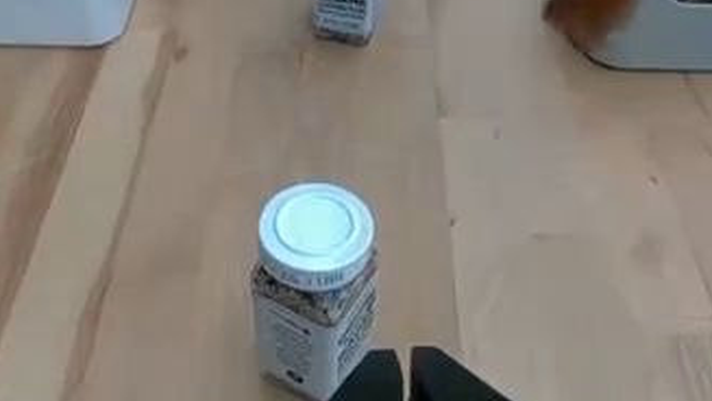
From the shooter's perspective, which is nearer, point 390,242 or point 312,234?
point 312,234

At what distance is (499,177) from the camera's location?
44.3cm

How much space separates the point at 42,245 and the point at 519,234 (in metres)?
0.271

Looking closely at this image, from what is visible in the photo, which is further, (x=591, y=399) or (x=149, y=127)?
(x=149, y=127)

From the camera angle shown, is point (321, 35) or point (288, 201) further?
point (321, 35)

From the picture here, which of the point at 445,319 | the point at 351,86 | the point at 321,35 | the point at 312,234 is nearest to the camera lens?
the point at 312,234

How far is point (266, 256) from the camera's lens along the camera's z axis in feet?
0.863

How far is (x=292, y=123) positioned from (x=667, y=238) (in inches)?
9.45

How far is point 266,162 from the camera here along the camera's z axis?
1.444ft

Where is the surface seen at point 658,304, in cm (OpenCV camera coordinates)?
(16.4, 5.7, 38.4)

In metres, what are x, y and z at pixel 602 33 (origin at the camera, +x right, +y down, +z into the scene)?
(0.173, -0.116, 0.511)

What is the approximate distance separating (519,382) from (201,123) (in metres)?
0.256

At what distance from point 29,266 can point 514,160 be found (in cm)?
29.6

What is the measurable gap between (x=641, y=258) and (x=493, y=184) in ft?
0.313

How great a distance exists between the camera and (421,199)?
0.426m

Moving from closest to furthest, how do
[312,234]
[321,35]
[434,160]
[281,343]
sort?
1. [312,234]
2. [281,343]
3. [434,160]
4. [321,35]

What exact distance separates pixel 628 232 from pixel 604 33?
0.163 metres

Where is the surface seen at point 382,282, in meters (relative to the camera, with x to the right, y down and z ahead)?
(0.014, 0.045, 0.383)

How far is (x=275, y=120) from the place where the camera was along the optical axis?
466 mm

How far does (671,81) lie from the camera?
0.518 m

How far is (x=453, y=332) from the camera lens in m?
0.364

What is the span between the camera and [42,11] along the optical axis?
48.1 centimetres

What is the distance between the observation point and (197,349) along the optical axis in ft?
1.139
